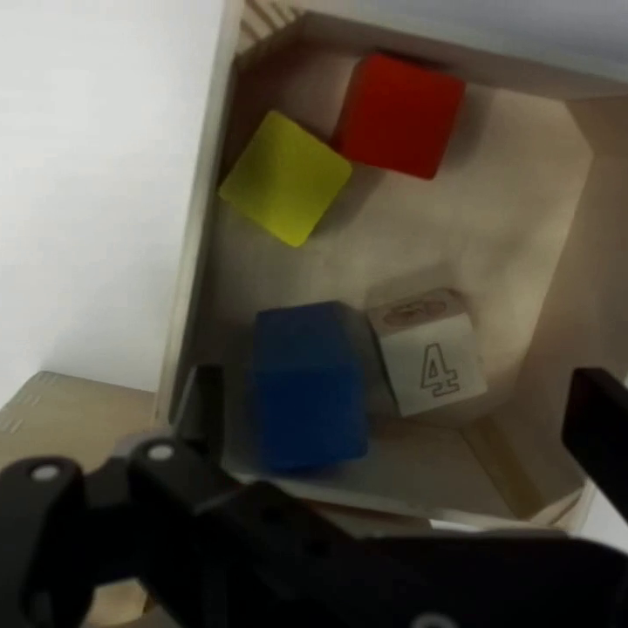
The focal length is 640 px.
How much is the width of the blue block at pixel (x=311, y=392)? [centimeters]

About 3.5 cm.

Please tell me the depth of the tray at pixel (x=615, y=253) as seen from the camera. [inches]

Close to 7.7 in.

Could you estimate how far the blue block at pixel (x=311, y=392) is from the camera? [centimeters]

Maybe 18.2 cm.

